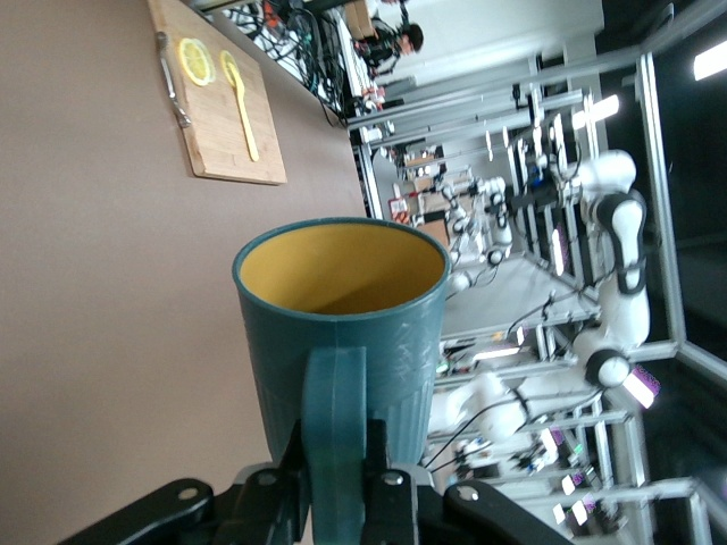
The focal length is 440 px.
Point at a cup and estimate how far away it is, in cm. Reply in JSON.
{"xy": [342, 294], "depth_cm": 19.8}
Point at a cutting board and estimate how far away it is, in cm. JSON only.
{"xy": [216, 135], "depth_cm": 61.9}
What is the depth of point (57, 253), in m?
0.35
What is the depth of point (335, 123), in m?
1.59
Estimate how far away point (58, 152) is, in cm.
36.8
